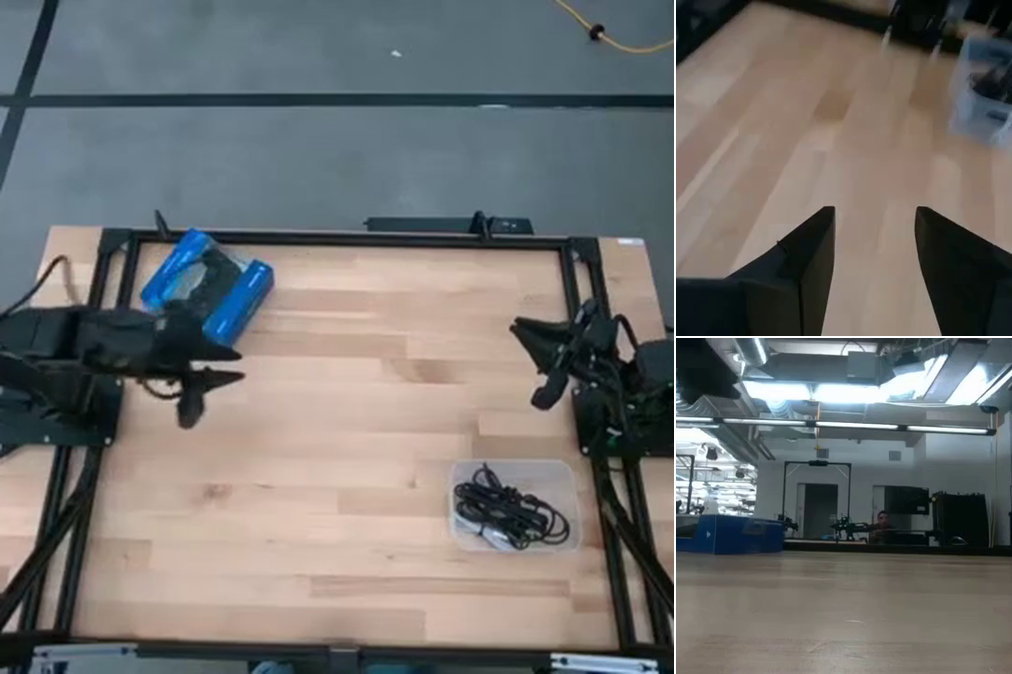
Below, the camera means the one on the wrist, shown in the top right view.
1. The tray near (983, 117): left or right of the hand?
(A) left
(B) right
B
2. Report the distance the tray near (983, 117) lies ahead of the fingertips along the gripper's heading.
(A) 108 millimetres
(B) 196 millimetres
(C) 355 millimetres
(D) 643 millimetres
C
